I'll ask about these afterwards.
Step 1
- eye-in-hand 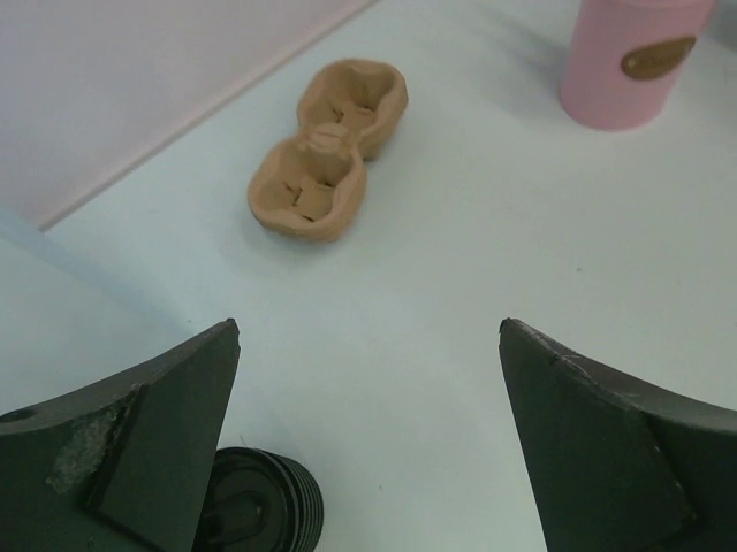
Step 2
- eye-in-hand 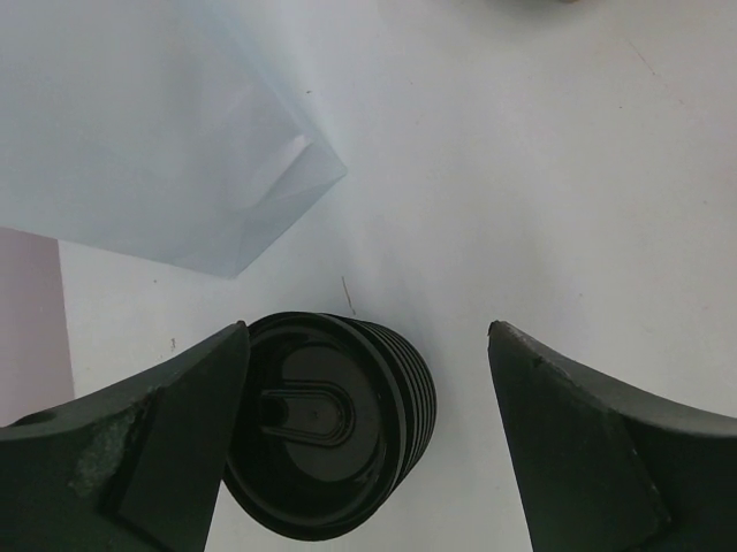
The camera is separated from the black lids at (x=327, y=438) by 19.1 cm.
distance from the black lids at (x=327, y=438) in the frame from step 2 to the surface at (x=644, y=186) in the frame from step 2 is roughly 19.7 cm
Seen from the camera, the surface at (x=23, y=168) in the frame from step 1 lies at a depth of 51.9 cm.
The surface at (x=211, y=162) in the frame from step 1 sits 54.8 cm from the camera.
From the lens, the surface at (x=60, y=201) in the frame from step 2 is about 17.6 cm away.
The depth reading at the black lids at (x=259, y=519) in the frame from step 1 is 30.1 cm.
